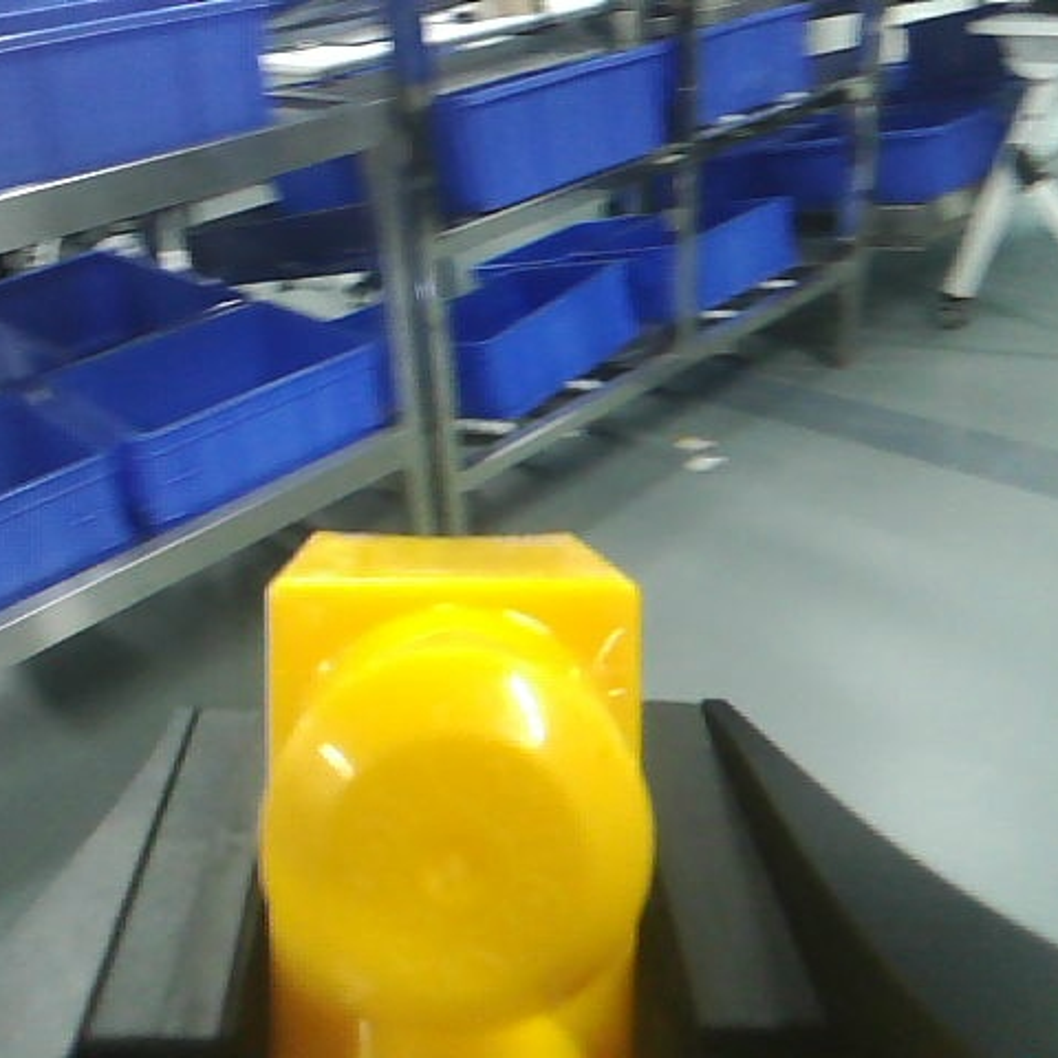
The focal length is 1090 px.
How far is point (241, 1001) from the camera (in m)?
0.08
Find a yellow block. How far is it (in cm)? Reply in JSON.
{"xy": [457, 810], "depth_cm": 7.9}
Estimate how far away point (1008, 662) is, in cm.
170.2
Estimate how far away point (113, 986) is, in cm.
7.9
